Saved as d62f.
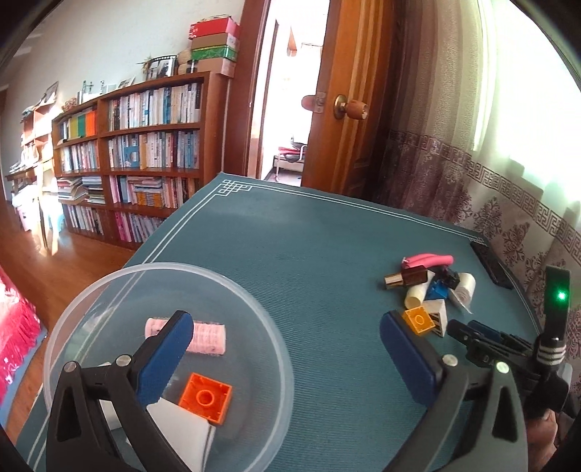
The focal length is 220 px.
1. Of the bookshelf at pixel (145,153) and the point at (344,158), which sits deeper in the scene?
The bookshelf at pixel (145,153).
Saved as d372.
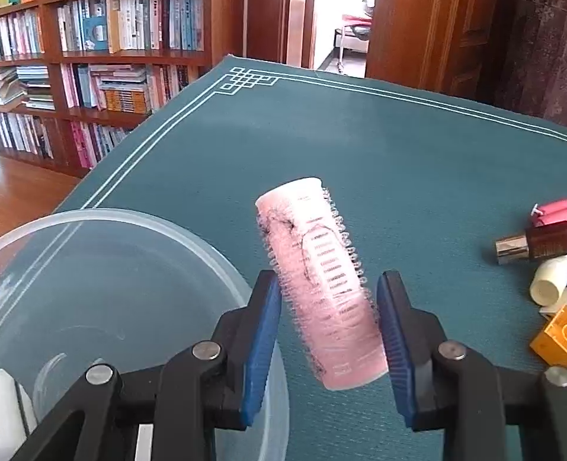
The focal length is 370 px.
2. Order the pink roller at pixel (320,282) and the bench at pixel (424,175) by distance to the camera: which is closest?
The pink roller.
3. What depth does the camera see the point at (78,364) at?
Approx. 17.3 cm.
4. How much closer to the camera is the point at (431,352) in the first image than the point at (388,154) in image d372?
25.4 cm.
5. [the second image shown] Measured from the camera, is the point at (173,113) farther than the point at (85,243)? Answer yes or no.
Yes.
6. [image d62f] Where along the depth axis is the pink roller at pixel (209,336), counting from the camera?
Approx. 16.5 cm.
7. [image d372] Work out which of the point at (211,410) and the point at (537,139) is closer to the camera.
The point at (211,410).
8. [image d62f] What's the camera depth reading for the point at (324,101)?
Approx. 43.6 cm.
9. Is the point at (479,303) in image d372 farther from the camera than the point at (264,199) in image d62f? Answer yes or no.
No.
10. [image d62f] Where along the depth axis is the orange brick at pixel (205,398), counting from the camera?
Approx. 12.6 cm.
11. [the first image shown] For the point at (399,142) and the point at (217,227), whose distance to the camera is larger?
The point at (399,142).
